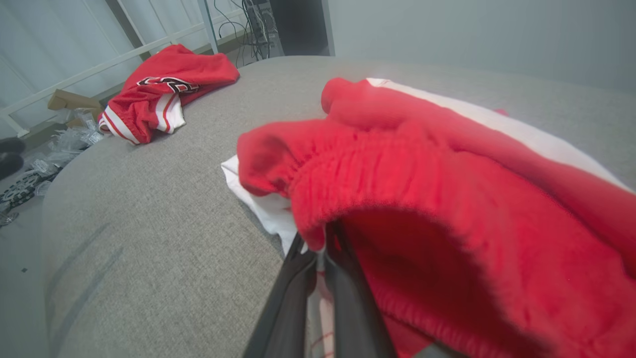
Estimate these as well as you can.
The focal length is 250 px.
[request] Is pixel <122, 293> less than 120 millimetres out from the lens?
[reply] no
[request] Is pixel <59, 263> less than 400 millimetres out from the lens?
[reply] yes
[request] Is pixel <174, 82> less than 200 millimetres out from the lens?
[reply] no
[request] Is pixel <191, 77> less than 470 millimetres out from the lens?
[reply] yes
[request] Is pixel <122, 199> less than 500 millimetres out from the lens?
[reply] yes
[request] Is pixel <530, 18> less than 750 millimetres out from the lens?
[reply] yes
